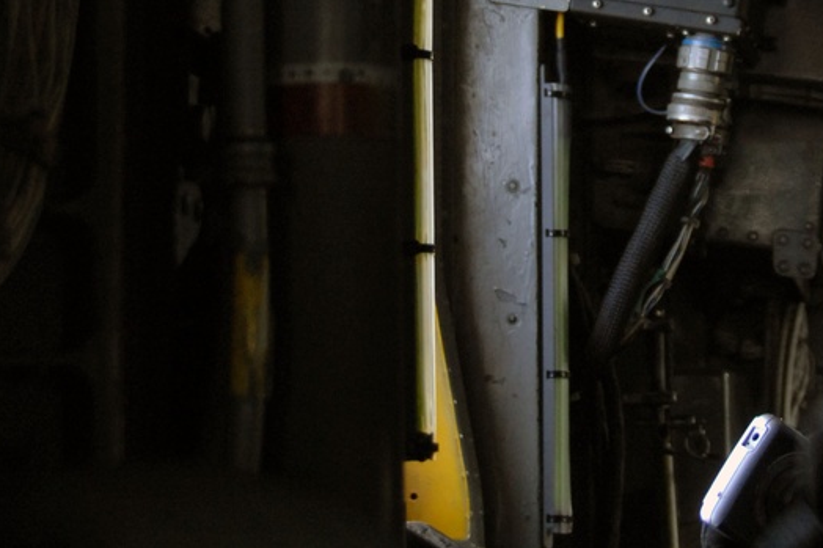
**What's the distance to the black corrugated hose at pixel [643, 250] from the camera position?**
~156.4 centimetres

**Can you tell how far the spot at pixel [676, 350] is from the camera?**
~169.9 centimetres

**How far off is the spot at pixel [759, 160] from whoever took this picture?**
~164.9 centimetres

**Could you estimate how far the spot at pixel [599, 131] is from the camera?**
~167.0 centimetres

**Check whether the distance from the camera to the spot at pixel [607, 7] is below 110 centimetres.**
no

